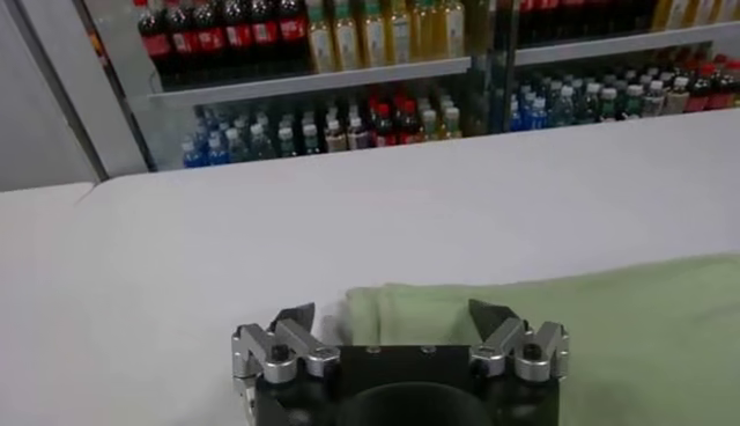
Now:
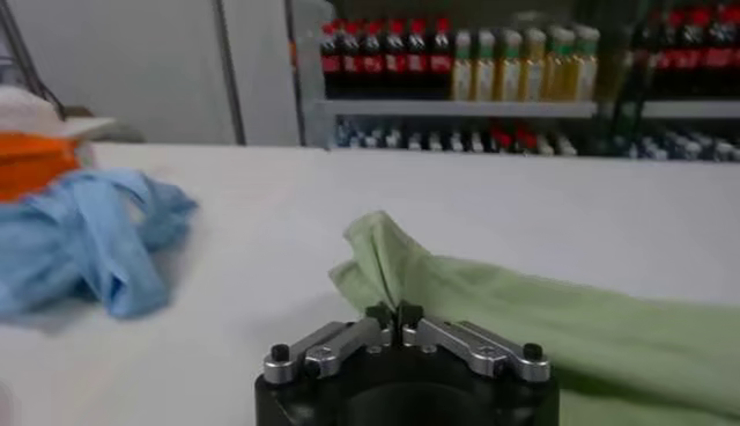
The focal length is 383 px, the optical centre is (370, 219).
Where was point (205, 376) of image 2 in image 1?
out of view
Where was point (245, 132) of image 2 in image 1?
[92, 139]
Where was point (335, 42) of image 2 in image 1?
[158, 15]
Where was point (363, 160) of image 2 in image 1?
[150, 192]
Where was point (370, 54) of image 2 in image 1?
[204, 28]
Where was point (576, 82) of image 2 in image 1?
[445, 35]
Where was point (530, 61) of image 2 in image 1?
[393, 17]
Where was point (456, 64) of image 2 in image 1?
[311, 28]
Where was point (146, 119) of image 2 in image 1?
out of view
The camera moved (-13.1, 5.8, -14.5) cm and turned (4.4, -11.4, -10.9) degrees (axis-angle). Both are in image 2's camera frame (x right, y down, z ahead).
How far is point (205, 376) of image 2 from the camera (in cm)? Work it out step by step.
Match in image 1: out of view, so can't triangulate
Depth ≈ 25.0 cm
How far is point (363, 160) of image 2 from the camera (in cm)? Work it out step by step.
Match in image 1: (150, 192)
Lens distortion: small
With the camera's turn undone = (150, 192) rotated by (-4.4, 11.4, 10.9) degrees = (248, 192)
Disparity in x = 248 - 363 = -115 px
Pixels from centre = 248 - 370 = -122 px
Depth = (focal length * move right - pixels from centre * move ahead) / disparity = (383 * (-13.1) - (-122) * (-14.5)) / (-115) = (-5017.3 - 1769) / (-115) = -6786.3 / (-115) = 59.0 cm
